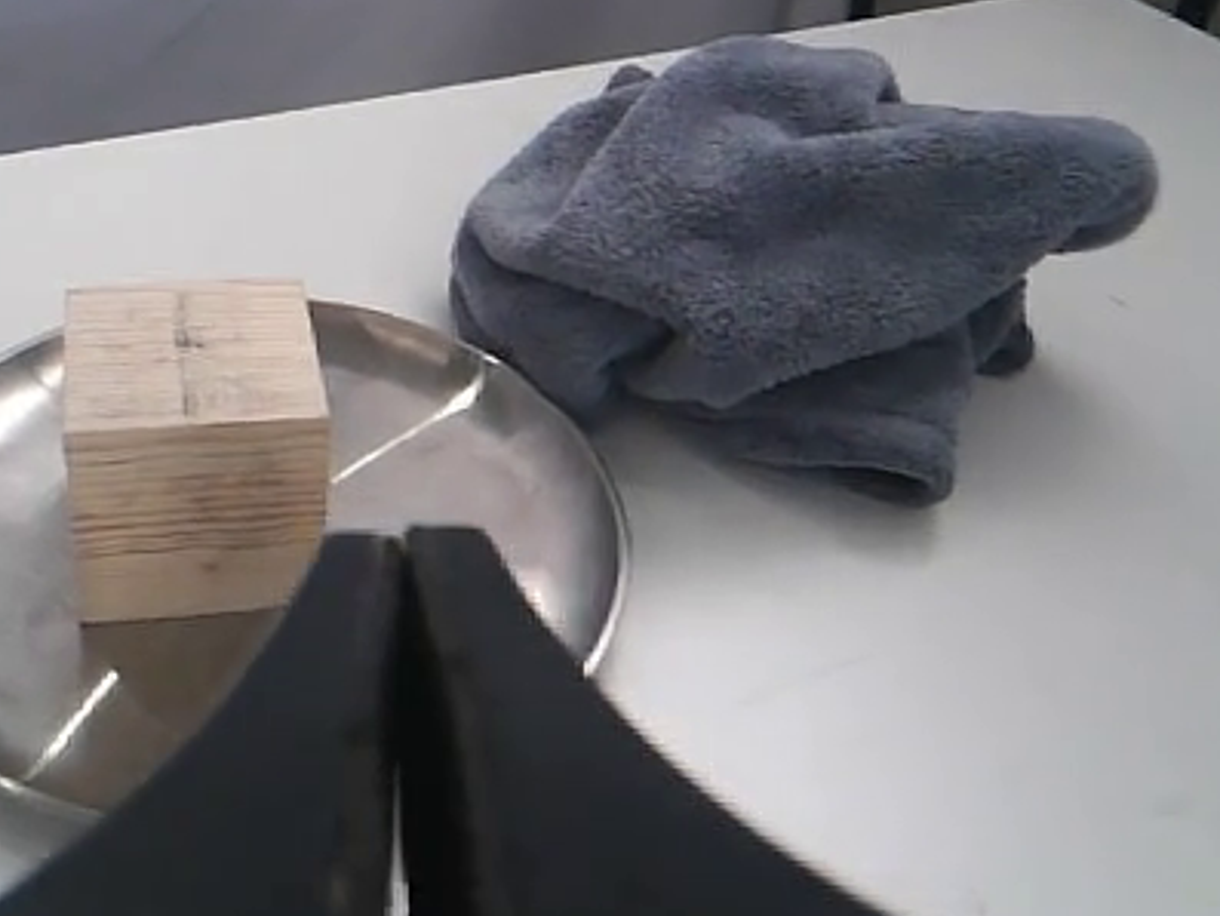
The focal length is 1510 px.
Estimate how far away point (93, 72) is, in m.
1.254
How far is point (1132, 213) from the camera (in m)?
0.585
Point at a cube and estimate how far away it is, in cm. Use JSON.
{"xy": [195, 441], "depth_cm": 45.9}
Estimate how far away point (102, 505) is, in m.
0.466
